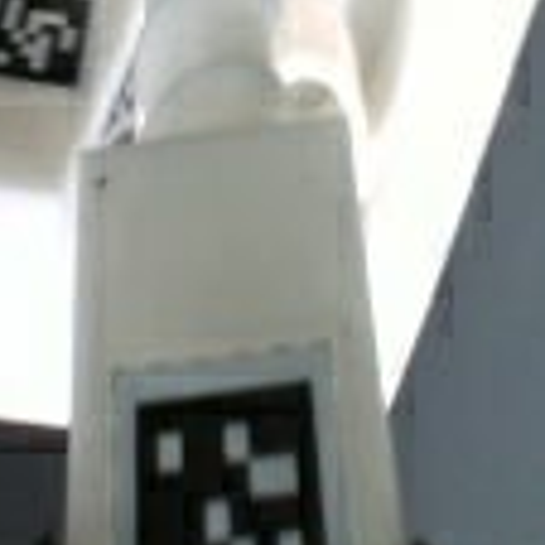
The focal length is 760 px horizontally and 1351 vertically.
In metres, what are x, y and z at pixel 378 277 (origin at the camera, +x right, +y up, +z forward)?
(0.030, -0.001, 0.223)

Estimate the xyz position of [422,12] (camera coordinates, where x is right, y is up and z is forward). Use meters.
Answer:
(0.037, 0.036, 0.191)

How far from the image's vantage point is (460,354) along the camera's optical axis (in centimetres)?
27.7

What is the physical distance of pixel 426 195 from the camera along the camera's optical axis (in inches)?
8.36

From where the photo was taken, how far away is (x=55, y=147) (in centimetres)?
13.7

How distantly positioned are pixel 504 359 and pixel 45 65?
0.19 metres

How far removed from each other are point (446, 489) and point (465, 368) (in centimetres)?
3.6

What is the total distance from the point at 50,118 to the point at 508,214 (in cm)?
16.4

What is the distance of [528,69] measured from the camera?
234 millimetres

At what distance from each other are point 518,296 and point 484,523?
0.218 feet

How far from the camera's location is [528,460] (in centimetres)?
29.8

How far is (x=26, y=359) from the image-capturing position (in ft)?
0.48

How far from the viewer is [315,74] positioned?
0.662 ft

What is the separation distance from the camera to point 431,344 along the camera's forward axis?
275 mm

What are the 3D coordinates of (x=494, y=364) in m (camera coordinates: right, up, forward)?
(0.077, -0.018, 0.279)

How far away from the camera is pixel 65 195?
0.13 m

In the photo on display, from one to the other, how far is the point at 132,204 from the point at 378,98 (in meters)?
0.13
